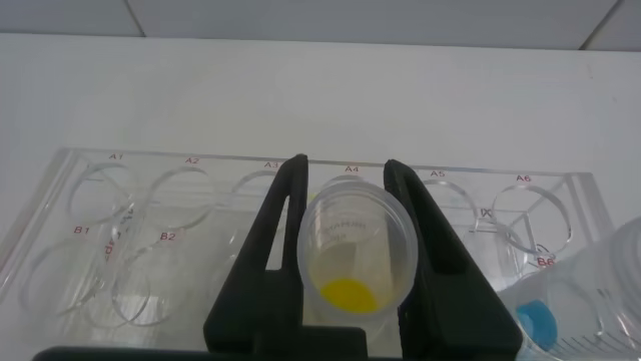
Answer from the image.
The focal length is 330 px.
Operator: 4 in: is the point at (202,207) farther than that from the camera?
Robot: Yes
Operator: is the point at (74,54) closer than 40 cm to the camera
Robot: Yes
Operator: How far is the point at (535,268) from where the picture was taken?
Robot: I'd say 19.0 cm.
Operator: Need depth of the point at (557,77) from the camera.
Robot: About 27.0 cm.
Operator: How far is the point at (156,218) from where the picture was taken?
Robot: Its depth is about 21.1 cm.
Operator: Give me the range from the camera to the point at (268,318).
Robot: Roughly 6.5 cm.
